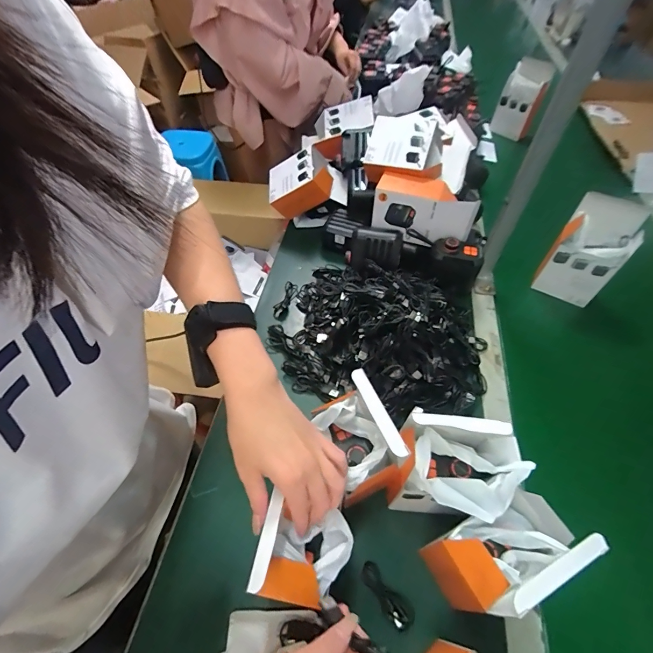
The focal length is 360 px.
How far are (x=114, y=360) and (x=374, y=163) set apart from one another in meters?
0.580

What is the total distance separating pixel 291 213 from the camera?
0.755m

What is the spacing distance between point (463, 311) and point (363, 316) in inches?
7.31

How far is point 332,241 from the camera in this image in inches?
29.62

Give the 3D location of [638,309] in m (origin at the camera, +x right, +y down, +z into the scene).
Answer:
(0.538, -0.029, 0.612)

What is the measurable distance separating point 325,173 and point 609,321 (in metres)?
0.595

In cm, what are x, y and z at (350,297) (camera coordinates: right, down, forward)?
(3.9, -4.7, 58.3)

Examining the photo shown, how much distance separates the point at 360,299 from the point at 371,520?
31.4 cm

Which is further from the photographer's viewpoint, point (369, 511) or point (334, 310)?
point (334, 310)

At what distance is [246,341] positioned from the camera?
30.5cm

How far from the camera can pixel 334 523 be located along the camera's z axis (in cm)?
32.9

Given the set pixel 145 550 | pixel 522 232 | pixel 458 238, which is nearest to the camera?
pixel 145 550

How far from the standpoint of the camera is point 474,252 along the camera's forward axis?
0.618 metres

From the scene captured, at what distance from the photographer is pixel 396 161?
64.8cm

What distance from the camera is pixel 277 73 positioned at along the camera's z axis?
2.726 feet

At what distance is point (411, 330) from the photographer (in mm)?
526

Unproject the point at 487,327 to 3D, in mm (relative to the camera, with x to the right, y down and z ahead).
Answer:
(287, 2, 635)

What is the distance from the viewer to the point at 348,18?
1.400m

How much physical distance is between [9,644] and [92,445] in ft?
0.705

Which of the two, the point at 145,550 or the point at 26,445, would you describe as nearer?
the point at 26,445

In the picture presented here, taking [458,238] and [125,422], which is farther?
[458,238]

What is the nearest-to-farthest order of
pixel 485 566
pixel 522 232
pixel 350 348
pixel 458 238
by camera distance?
pixel 485 566 < pixel 350 348 < pixel 458 238 < pixel 522 232

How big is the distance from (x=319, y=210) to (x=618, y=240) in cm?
54.9
